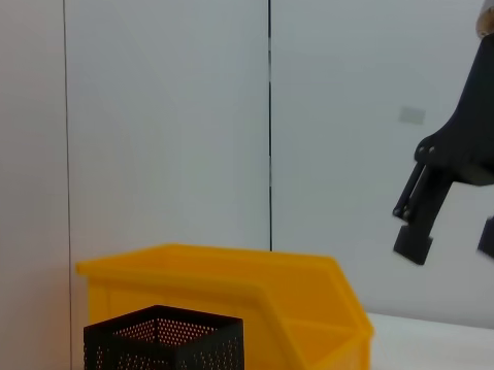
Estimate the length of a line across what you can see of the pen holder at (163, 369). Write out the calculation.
True size ≈ 9.6 cm
Edges: (85, 365), (243, 365)
Size in the image = 243 − 85 = 158 px
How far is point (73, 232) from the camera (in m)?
0.61
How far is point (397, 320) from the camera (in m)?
0.81
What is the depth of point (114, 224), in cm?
66.2
